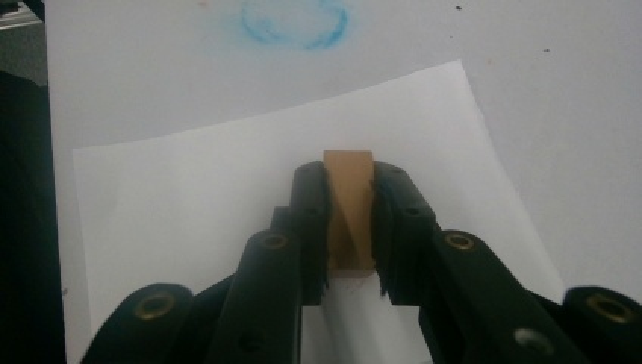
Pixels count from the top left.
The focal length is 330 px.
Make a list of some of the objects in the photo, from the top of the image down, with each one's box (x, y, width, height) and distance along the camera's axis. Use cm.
1. white paper sheet: [47, 0, 407, 147]; 13.4 cm
2. white paper sheet: [74, 62, 489, 302]; 11.4 cm

